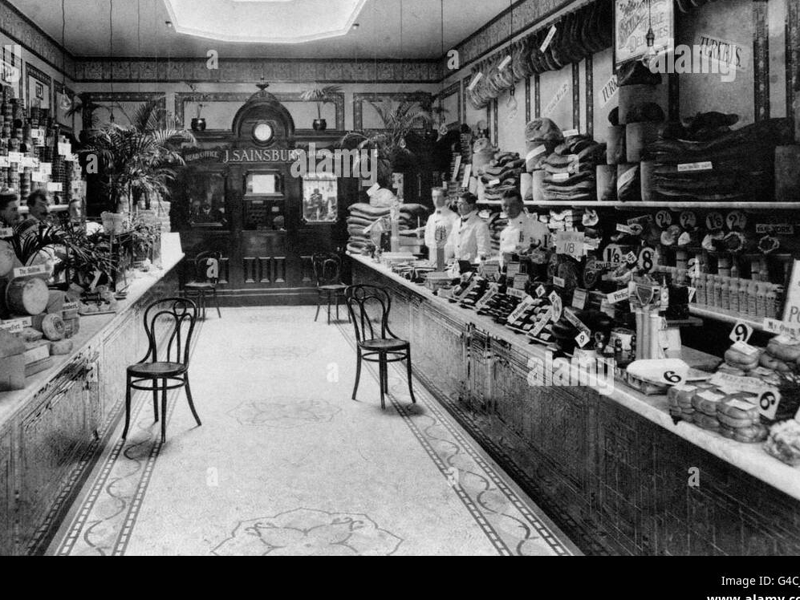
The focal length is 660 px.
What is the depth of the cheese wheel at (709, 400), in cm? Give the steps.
Opposite edges: (692, 397), (717, 410)
True size: about 9.5 cm
Size in the image = sqrt((717 - 692)^2 + (410 - 397)^2) = 28 px
Distance = focal length * true size / size in the image = 660 * 9.5 / 28 = 223.9 cm
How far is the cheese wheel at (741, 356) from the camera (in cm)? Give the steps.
Opposite edges: (724, 355), (759, 355)
True size: about 13.5 cm
Size in the image = 759 - 724 = 35 px
Distance = focal length * true size / size in the image = 660 * 13.5 / 35 = 254.6 cm
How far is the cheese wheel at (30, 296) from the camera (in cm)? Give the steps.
Opposite edges: (5, 296), (49, 296)
True size: about 22.4 cm
Size in the image = 49 - 5 = 44 px
Distance = focal length * true size / size in the image = 660 * 22.4 / 44 = 336.0 cm
